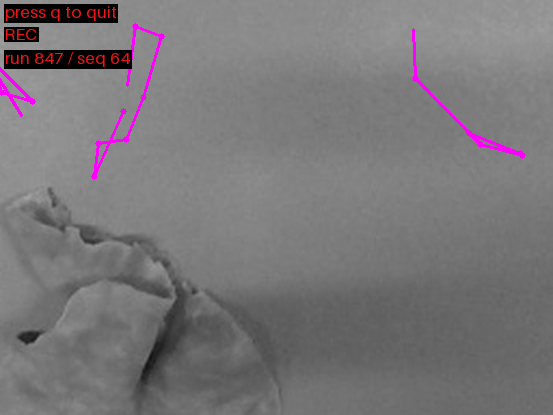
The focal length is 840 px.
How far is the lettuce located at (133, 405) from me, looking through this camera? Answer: 31.3 cm
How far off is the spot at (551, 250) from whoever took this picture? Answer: 34.0 cm
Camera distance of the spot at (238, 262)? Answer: 32.1 cm
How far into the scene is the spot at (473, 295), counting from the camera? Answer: 33.8 cm
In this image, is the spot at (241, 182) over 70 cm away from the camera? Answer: Nope
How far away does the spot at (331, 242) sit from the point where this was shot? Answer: 32.6 cm
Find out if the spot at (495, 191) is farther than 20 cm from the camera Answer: Yep
